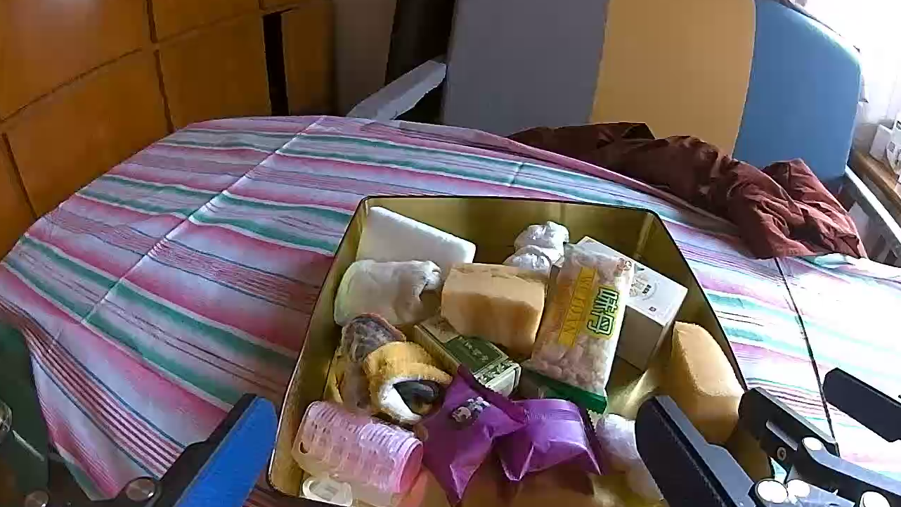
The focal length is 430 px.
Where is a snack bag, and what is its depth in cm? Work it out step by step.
Position in the image: (575, 344)
Endpoints: (543, 317), (619, 336)
Size in pixels = sqrt((619 - 543)**2 + (336 - 317)**2) = 78 px
Actual size ~ 5.0 cm
Depth = focal length * actual size / size in pixels = 430 * 5.0 / 78 = 27.6 cm
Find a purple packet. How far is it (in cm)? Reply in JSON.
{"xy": [458, 436], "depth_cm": 21.9}
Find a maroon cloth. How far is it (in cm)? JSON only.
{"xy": [782, 211], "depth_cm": 43.1}
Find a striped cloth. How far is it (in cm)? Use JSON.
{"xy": [161, 297], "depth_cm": 34.0}
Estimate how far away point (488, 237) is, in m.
0.406
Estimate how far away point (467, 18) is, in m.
0.954
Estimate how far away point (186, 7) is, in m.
0.690
